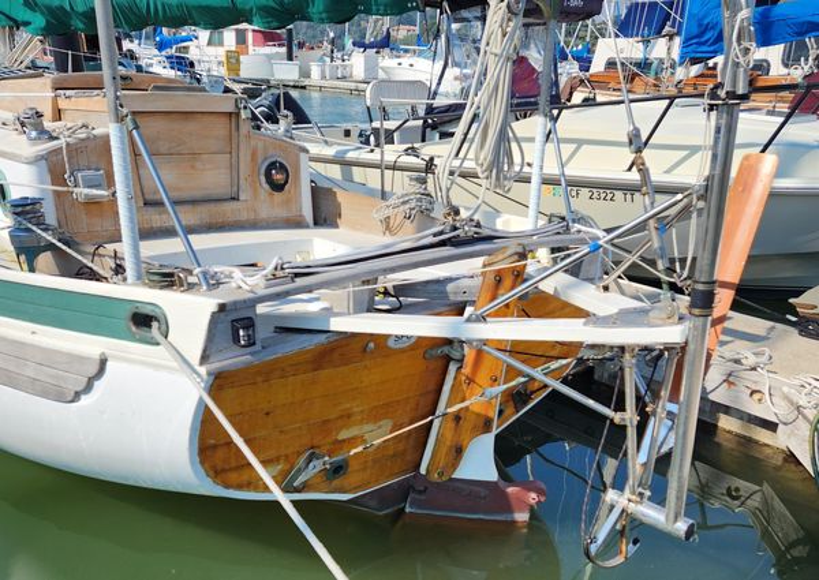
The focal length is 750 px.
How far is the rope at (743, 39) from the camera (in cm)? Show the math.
Opposite edges: (748, 0), (740, 66)
True size ≈ 25.6 cm
Size in pixels = sqrt((748 - 740)^2 + (66 - 0)^2) = 66 px
Depth = focal length * true size / size in pixels = 750 * 25.6 / 66 = 290.9 cm
